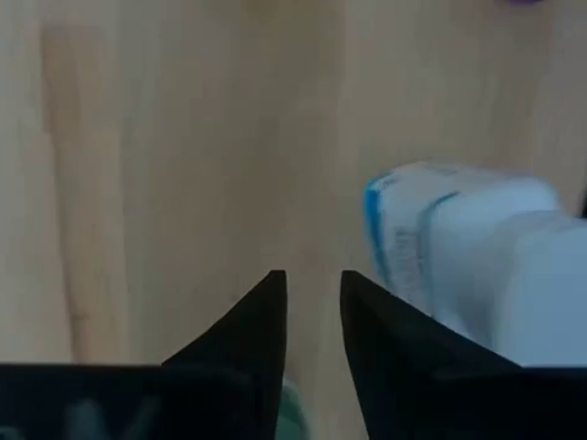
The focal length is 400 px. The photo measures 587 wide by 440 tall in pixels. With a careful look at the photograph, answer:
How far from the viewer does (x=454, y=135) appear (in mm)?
166

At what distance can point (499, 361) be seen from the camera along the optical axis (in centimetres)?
6.2

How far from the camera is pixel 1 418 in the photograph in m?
0.03

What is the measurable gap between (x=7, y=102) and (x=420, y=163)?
0.27 meters

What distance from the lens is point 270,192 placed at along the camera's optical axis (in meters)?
0.16

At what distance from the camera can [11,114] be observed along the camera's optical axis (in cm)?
26.4

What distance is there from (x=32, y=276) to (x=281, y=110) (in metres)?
0.25

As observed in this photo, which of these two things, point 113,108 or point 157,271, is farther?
point 113,108

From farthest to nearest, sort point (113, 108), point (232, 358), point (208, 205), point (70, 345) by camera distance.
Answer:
point (70, 345), point (113, 108), point (208, 205), point (232, 358)

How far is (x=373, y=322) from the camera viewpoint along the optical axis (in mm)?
79

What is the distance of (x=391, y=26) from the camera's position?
15.1 cm

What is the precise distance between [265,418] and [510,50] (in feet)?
0.55

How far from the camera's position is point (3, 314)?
0.965 ft

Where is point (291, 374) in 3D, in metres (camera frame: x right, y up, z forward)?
(-0.001, -0.070, 0.179)

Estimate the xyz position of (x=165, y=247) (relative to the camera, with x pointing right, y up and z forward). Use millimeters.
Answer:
(-50, -11, 154)

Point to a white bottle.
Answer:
[499, 262]

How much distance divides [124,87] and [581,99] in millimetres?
186

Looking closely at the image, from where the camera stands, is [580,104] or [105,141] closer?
[580,104]
